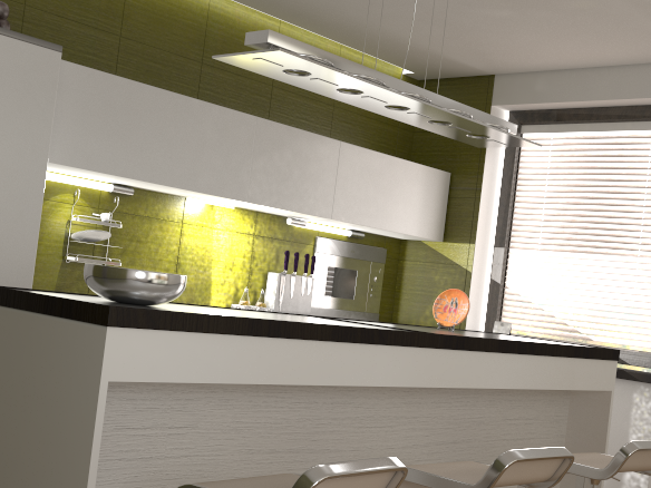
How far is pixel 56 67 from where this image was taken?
3.89 m

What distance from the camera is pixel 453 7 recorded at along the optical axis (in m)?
4.80

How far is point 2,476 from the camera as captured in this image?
275 cm

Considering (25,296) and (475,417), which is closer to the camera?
(25,296)

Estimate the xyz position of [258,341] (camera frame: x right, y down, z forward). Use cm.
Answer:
(-20, 29, 292)

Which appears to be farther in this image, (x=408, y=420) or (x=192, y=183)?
(x=192, y=183)

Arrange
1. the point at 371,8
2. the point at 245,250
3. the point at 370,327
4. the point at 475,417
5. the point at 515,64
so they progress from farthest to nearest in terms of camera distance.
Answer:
the point at 515,64, the point at 245,250, the point at 371,8, the point at 475,417, the point at 370,327

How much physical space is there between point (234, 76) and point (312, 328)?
248 cm

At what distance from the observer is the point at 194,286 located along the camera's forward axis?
16.8 feet

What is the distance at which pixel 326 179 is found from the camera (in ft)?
17.5

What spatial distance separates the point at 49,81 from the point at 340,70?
1.24m

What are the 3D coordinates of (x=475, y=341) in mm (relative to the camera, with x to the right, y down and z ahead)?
(567, 371, 3786)

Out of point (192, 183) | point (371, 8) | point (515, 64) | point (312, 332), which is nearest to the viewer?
point (312, 332)

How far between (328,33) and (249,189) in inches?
46.2

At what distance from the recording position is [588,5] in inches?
179

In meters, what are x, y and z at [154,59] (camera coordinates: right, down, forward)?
(-0.84, -0.91, 4.84)

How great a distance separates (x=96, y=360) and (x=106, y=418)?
1.04 feet

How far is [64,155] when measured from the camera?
4.09 meters

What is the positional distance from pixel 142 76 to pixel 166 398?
2291mm

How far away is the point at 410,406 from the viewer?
3857mm

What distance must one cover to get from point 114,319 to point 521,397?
2465 millimetres

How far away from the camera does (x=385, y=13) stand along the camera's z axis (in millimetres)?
5035

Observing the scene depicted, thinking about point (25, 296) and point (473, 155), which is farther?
point (473, 155)
